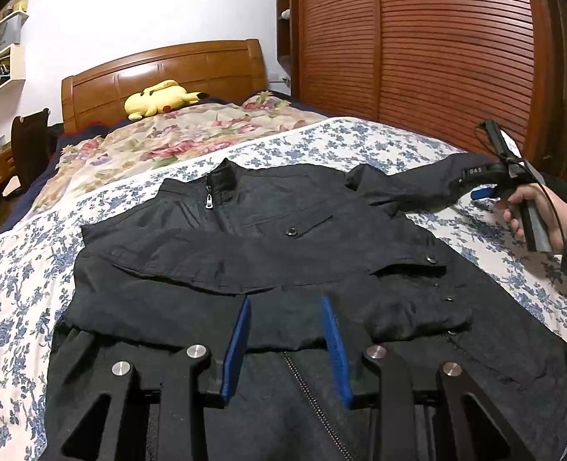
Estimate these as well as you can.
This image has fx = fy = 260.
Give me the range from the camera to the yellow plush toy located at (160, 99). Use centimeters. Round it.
Roughly 126 cm from the viewpoint.

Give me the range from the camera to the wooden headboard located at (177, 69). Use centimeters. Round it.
Roughly 136 cm from the viewpoint.

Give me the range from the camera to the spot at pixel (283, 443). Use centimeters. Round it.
Roughly 13 cm from the viewpoint.

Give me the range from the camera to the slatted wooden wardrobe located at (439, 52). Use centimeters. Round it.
Roughly 63 cm from the viewpoint.

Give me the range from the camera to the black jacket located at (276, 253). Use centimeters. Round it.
Roughly 31 cm from the viewpoint.

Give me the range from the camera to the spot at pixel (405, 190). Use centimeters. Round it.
Roughly 42 cm from the viewpoint.

